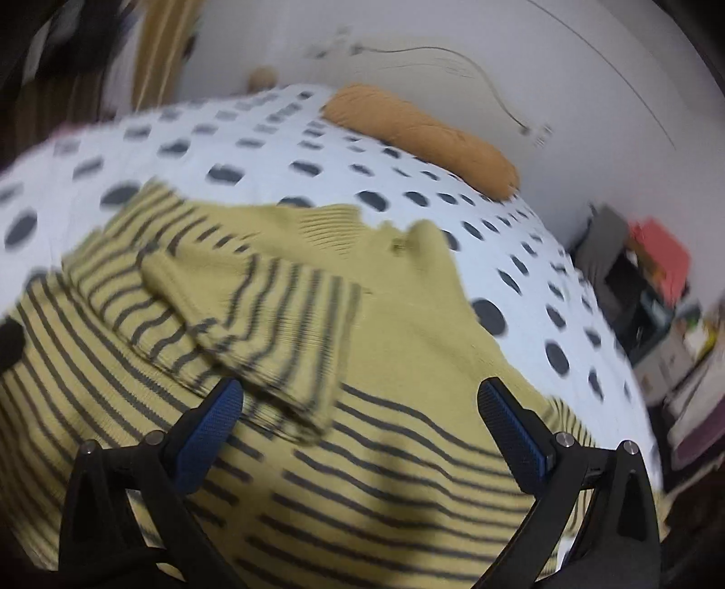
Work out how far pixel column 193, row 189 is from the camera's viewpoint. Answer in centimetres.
30.4 cm

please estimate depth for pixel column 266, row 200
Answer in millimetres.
345 mm

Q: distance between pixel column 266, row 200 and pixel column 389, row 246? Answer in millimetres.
176 mm

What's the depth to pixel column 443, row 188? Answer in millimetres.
768 mm

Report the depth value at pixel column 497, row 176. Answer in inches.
35.6 in

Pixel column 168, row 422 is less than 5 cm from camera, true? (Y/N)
N

